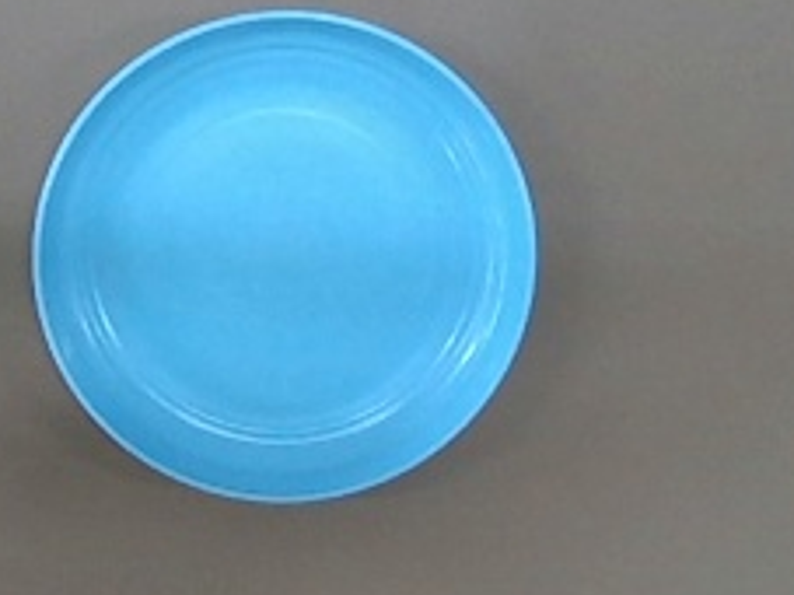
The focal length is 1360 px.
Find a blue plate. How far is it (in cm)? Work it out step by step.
Position in the image: (281, 211)
Edge pixels: (109, 431), (460, 79)
Apparent span = √((460 - 109)² + (431 - 79)²) = 497 px
Actual span ≈ 19.6 cm
Distance from the camera = focal length · actual span / apparent span = 1360 · 19.6 / 497 = 53.6 cm
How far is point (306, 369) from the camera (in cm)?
55.6
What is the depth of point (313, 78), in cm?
53.7
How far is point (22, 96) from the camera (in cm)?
54.4
